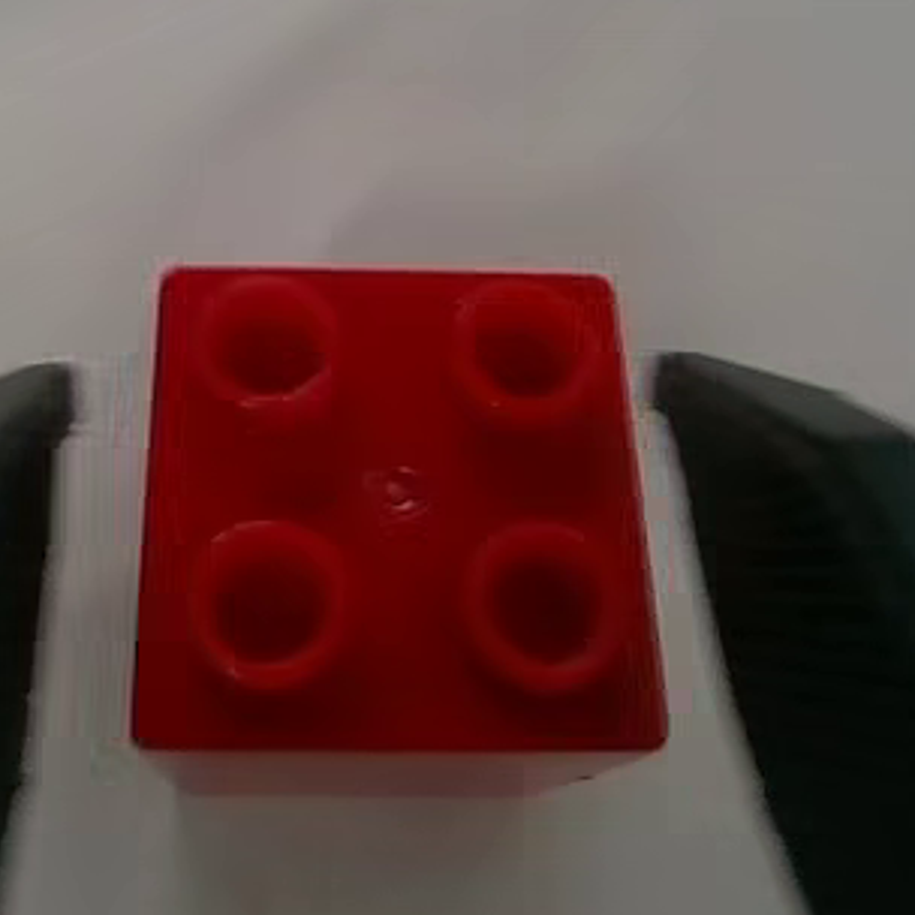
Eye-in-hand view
> The red cube: how wide? No need to be exact.
4 cm
